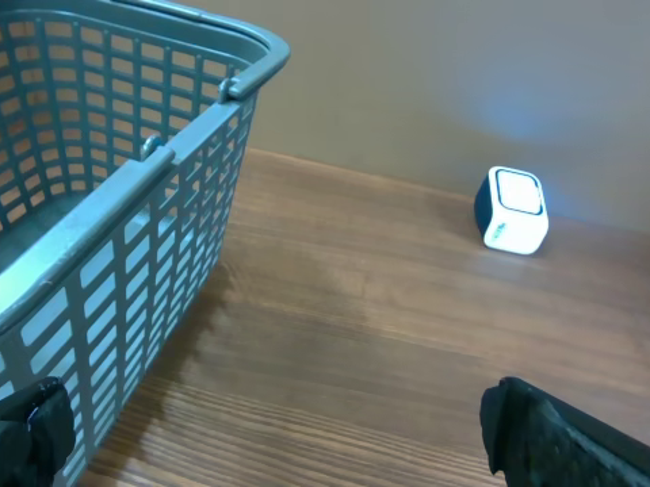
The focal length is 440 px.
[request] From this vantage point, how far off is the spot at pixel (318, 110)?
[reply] It's 755 mm away.
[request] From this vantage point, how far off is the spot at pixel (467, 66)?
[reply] It's 699 mm away.
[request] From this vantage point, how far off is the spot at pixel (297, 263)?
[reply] It's 590 mm away.
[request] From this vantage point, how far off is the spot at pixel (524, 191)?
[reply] It's 723 mm away.
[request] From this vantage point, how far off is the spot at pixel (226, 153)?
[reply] It's 362 mm away.
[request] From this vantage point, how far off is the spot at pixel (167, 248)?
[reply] It's 298 mm away.
